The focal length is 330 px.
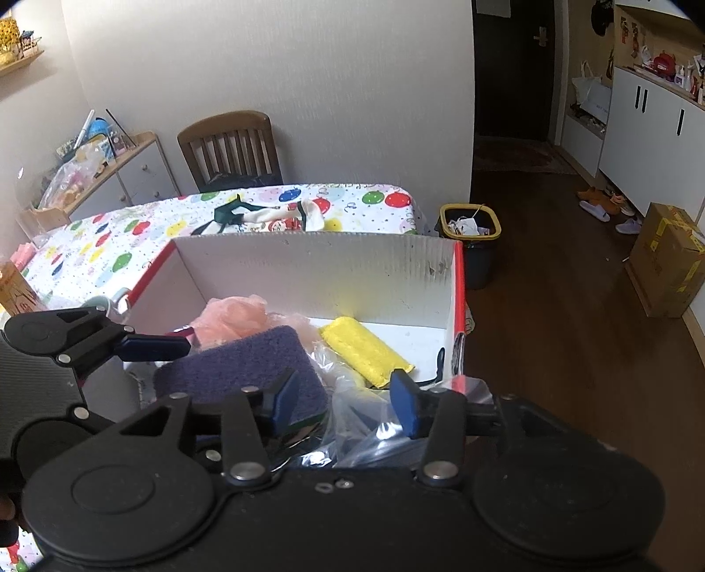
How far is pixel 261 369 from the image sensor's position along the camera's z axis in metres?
0.20

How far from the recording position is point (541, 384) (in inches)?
36.65

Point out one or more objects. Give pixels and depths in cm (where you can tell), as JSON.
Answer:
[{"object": "crumpled clear plastic bag", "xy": [366, 422]}, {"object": "wooden chair", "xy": [229, 149], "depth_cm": 111.4}, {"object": "tabletop", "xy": [110, 246], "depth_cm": 51.6}, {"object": "yellow-rimmed waste bin", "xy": [469, 220], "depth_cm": 116.4}]

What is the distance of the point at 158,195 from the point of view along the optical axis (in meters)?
1.13

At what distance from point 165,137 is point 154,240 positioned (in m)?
0.92

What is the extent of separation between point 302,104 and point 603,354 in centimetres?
142.9

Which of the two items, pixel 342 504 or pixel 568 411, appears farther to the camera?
pixel 568 411

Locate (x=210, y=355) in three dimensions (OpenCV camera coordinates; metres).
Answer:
(-0.089, 0.036, 0.200)

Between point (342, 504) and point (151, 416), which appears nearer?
point (342, 504)

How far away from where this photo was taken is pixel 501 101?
202.0 centimetres

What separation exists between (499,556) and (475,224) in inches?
49.22

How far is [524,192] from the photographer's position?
1719mm

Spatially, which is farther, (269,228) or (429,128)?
(429,128)

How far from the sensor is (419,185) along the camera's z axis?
1187mm

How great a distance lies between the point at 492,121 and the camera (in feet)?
7.09

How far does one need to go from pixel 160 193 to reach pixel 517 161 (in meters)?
2.24

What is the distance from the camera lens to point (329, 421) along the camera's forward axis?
191 mm

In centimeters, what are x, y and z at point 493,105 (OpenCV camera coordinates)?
(115.4, -152.9, 205.8)
